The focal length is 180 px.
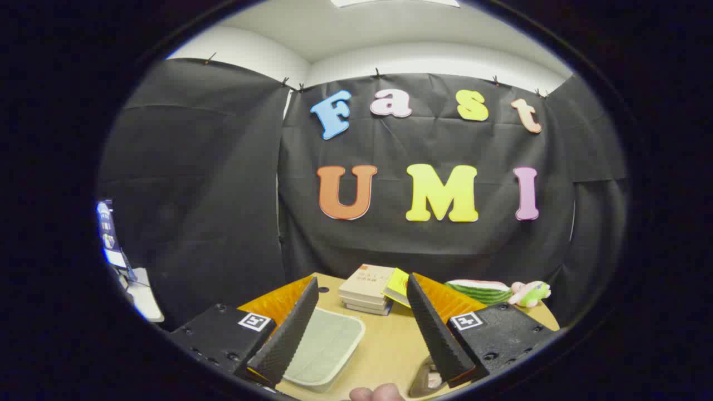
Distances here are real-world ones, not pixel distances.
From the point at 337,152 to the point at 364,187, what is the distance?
0.288m

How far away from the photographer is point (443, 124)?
2.530 feet

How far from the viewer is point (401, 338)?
39.5cm

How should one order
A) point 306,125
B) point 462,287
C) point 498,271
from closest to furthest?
1. point 462,287
2. point 498,271
3. point 306,125

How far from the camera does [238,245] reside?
86.6 cm

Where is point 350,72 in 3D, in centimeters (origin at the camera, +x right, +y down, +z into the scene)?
(-9.9, -116.8, 100.5)

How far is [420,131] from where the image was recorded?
0.814m

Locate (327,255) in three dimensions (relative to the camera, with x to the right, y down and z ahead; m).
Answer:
(-0.208, 0.319, 1.011)

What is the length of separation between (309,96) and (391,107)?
0.659 metres

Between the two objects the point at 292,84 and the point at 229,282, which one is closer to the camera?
the point at 229,282

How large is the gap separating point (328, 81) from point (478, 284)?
1.687 m

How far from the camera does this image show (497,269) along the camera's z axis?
680 mm

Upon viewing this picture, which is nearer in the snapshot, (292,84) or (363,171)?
(363,171)

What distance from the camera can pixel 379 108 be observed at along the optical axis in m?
0.876

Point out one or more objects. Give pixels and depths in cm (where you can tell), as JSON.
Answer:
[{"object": "pale rectangular storage box", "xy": [326, 348]}, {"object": "tan table", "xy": [390, 346]}, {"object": "watermelon-slice plush", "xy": [479, 290], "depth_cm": 48.1}, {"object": "yellow booklet", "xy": [397, 286], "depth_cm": 52.7}]

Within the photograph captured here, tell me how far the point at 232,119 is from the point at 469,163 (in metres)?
1.330

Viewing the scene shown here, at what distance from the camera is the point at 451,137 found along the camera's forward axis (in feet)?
2.502

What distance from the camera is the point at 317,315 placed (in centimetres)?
36.6
